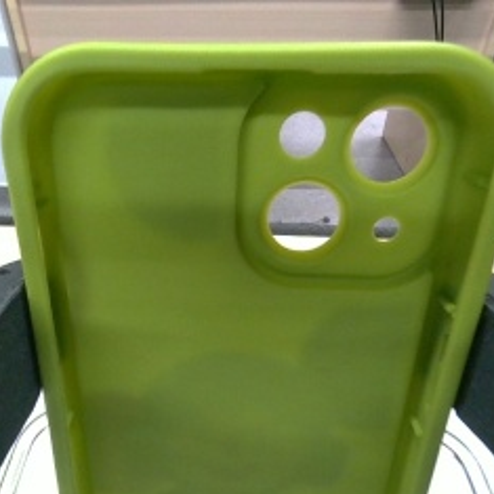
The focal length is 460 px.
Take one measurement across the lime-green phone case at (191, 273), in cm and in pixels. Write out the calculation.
Actual size: about 7.6 cm
Endpoints: (26, 273), (488, 273)
Apparent size = 488 - 26 = 462 px
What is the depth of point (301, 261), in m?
0.08
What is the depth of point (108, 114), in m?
0.07
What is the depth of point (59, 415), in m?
0.09
